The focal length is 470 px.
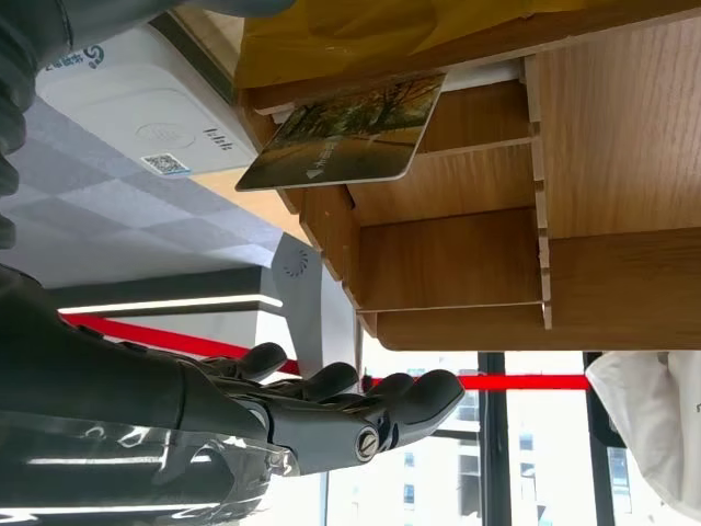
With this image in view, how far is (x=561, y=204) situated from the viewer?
0.781 ft

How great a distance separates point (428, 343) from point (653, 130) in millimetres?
145

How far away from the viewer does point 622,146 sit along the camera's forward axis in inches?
8.10

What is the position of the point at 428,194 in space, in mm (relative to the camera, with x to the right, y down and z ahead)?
(40, -35, 246)

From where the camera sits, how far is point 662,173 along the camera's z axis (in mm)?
214

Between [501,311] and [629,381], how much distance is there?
0.739 metres

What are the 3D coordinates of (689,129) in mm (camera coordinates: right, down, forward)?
(137, -54, 195)

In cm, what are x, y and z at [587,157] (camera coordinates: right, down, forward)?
(10.4, -4.7, 21.2)

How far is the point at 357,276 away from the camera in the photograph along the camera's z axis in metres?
0.262

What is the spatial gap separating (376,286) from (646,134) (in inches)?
5.57

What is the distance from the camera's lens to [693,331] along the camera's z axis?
0.731 ft

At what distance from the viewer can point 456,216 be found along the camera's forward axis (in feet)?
0.842

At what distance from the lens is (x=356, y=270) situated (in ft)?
0.865

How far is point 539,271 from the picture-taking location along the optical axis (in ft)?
0.756

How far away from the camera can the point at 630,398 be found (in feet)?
2.748
